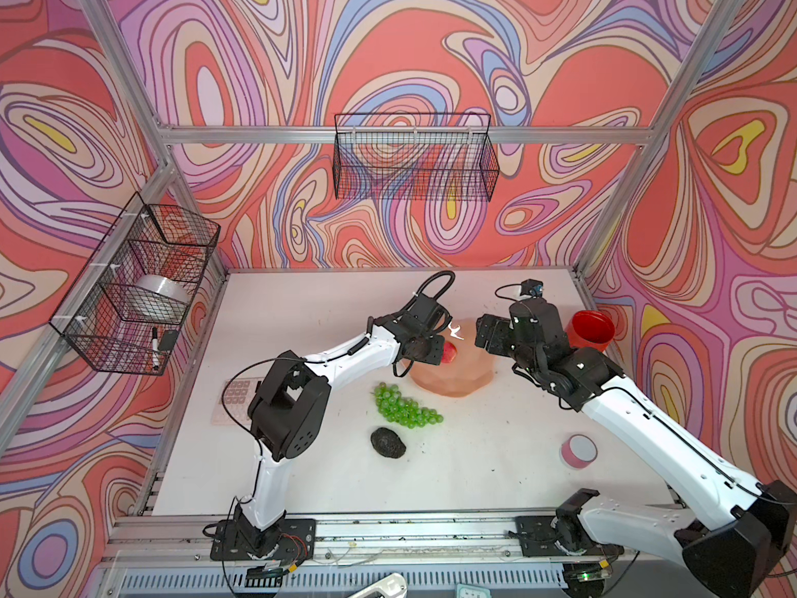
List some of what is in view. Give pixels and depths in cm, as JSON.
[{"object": "green fake grape bunch", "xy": [391, 404], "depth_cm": 87.8}, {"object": "dark fake avocado", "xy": [384, 440], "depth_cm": 82.8}]
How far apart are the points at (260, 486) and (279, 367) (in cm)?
20.5
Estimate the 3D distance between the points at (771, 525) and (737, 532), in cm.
9.5
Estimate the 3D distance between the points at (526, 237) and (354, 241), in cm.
54.3
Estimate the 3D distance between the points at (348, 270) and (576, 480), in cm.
86.6
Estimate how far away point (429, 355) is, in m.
0.83
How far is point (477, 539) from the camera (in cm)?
76.6
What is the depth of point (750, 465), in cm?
69.4
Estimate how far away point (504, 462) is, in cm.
85.2
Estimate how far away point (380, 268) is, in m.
1.27
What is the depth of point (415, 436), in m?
0.89
